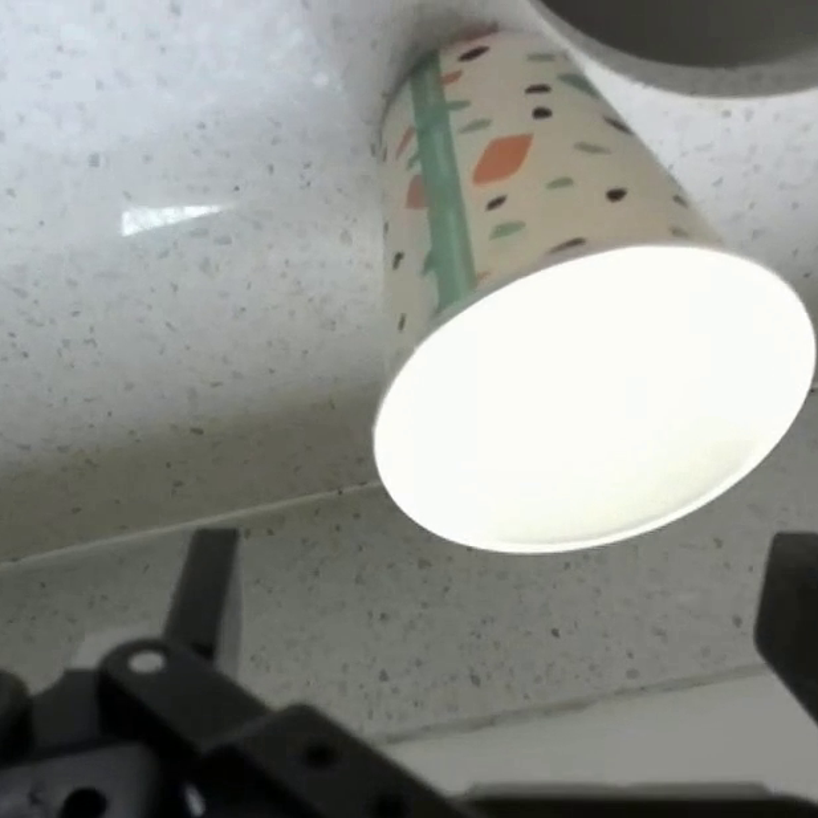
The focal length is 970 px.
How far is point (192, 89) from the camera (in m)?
0.25
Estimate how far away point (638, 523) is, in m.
0.22
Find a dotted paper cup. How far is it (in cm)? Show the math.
Position in the image: (605, 346)
Edge pixels: (378, 467), (674, 180)
Size in pixels = sqrt((674 - 378)^2 + (467 - 180)^2) = 412 px
True size ≈ 8.2 cm
Depth = focal length * true size / size in pixels = 970 * 8.2 / 412 = 19.3 cm
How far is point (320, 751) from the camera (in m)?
0.09
